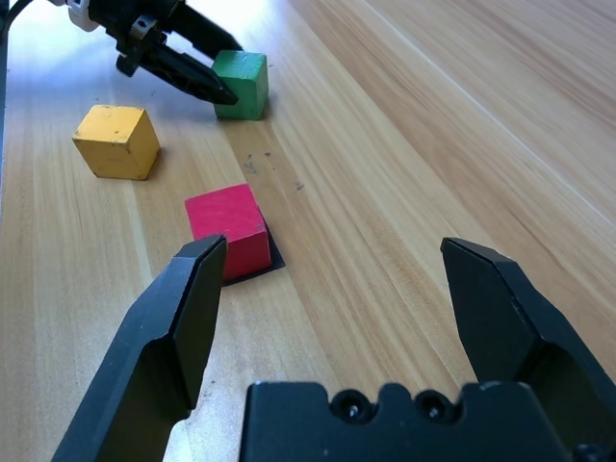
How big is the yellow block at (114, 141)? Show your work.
Actual size ≈ 6.0 cm
Opposite edges: (73, 139), (158, 145)
Size in the image = √((158 - 73)² + (145 - 139)²) = 85 px
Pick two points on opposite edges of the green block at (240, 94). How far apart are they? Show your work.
Actual size ≈ 5.5 cm
Opposite edges: (240, 51), (240, 118)
Size in the image = 118 - 51 = 67 px
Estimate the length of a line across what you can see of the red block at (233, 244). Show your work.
Actual size ≈ 5.4 cm
Opposite edges: (216, 191), (244, 275)
Size in the image = √((244 - 216)² + (275 - 191)²) = 89 px
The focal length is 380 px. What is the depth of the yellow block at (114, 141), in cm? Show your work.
Distance = focal length × actual size / size in the image = 380 × 6.0 / 85 = 26.8 cm
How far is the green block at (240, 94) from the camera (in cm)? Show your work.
Distance = focal length × actual size / size in the image = 380 × 5.5 / 67 = 31.2 cm
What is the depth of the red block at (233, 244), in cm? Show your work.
Distance = focal length × actual size / size in the image = 380 × 5.4 / 89 = 23.1 cm
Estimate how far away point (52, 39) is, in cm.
40.7
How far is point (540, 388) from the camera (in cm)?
8.1
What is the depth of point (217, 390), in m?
0.201
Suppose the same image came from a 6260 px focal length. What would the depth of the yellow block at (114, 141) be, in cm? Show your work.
Distance = focal length × actual size / size in the image = 6260 × 6.0 / 85 = 441.9 cm
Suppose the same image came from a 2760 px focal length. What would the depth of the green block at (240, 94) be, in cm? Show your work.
Distance = focal length × actual size / size in the image = 2760 × 5.5 / 67 = 226.6 cm
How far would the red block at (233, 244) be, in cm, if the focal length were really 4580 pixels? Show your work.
Distance = focal length × actual size / size in the image = 4580 × 5.4 / 89 = 277.9 cm
